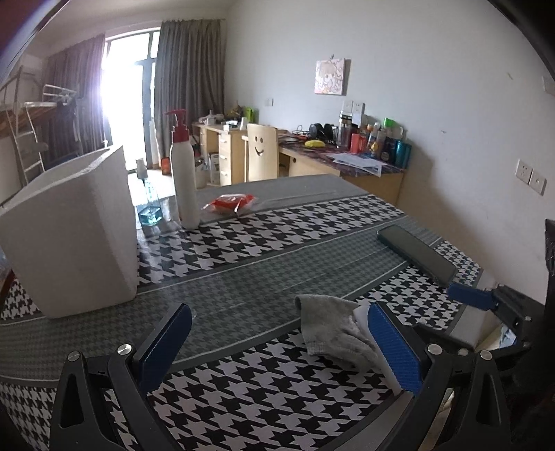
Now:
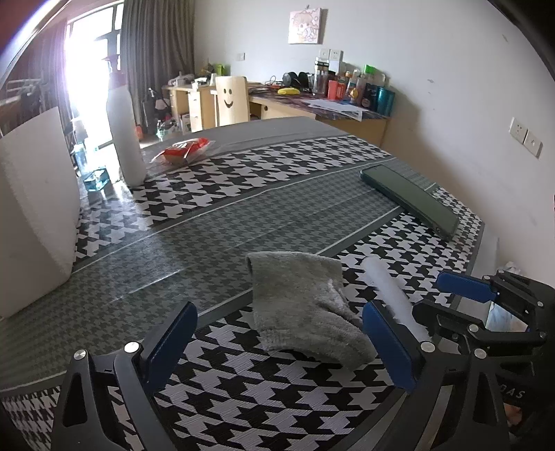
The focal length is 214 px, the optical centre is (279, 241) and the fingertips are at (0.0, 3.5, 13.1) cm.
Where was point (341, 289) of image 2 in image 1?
[357, 322]
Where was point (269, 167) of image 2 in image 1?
[304, 226]
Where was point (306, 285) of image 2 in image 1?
[334, 318]
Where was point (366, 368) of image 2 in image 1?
[373, 376]
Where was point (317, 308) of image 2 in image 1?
[341, 332]
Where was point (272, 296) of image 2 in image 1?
[313, 323]
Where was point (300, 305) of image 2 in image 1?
[330, 329]
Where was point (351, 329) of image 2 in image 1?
[363, 345]
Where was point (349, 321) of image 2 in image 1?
[362, 341]
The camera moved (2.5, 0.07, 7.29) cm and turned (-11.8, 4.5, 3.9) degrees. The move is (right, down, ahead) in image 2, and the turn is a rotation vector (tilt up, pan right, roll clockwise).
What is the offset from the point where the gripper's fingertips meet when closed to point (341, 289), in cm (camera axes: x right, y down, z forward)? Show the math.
Same point in image 1: (357, 322)
Lens distortion: too large to triangulate
Depth by eye ~ 15.6 cm
Right of the camera ~ 4.8 cm
Down from the camera ~ 3.6 cm
Offset = (right, down, depth) - fingertips = (4.8, 3.6, 15.6) - (0.0, 3.5, 13.1) = (4.8, 0.1, 2.5) cm
Between the fingers? no
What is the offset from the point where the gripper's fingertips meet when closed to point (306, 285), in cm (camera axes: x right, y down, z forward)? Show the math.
Same point in image 1: (334, 318)
Lens distortion: too large to triangulate
Depth by eye ~ 14.2 cm
Right of the camera = (x - centre x) * depth / focal length = (306 - 279) * 14.2 / 214 = 1.8 cm
Down from the camera = (y - centre y) * depth / focal length = (285 - 241) * 14.2 / 214 = 2.9 cm
Offset = (right, down, depth) - fingertips = (1.8, 2.9, 14.2) - (0.0, 3.5, 13.1) = (1.8, -0.6, 1.1) cm
Between the fingers? maybe
